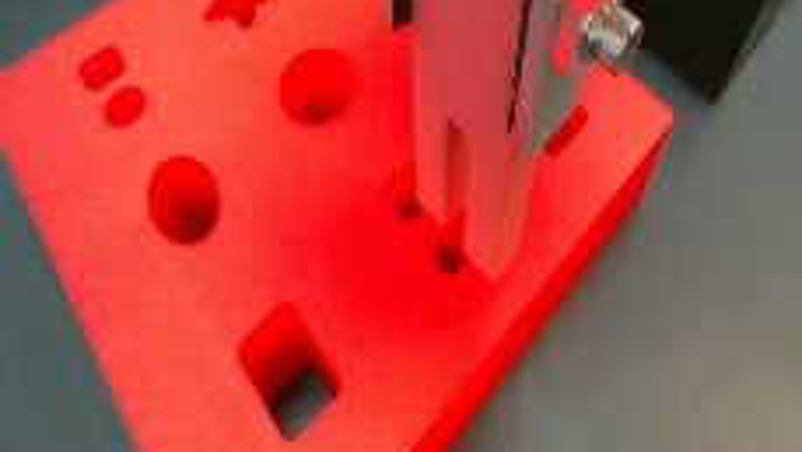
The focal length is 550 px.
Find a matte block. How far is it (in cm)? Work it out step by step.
Position in the image: (253, 233)
Edges: (48, 47), (488, 394)
Span in the image = √((488 − 48)² + (394 − 47)²) = 560 px
Actual span ≈ 24.0 cm
Distance from the camera = focal length × actual span ÷ span in the image = 550 × 24.0 ÷ 560 = 23.6 cm
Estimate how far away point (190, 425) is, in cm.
18.5
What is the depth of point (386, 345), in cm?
19.8
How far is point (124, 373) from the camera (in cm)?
19.2
